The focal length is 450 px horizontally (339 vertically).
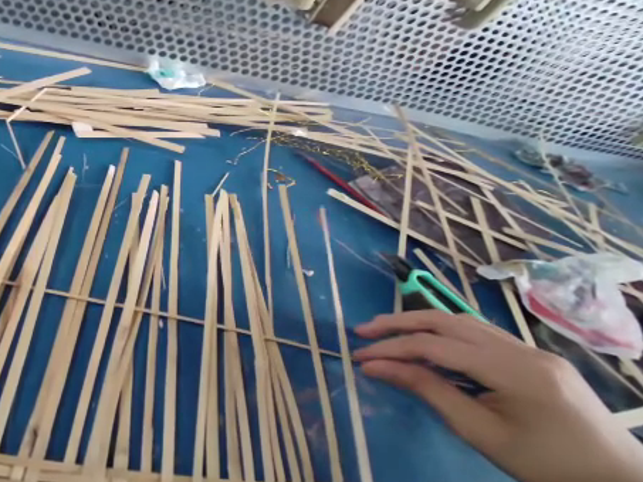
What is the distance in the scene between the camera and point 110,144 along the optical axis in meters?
0.311

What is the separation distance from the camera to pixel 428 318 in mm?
297

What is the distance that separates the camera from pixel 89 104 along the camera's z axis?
1.054 feet

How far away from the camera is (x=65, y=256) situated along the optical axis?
0.751 feet

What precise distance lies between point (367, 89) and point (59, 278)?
1.443ft

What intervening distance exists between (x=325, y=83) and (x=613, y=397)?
0.400 metres

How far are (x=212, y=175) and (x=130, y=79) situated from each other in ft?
0.545

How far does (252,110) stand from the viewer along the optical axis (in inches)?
17.28

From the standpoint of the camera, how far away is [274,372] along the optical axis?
255 millimetres

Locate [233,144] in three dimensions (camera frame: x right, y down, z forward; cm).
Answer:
(-6.9, -11.0, 39.1)

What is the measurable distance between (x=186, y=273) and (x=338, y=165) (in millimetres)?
224

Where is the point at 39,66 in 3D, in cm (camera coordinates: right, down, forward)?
(-23.9, -21.5, 34.0)

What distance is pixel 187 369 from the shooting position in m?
0.228

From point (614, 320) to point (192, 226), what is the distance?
0.307 m

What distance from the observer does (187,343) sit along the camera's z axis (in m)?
0.240

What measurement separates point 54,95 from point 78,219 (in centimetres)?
16.0

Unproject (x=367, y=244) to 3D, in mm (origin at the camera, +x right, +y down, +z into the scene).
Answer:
(30, 3, 383)

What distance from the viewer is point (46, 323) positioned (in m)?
0.198
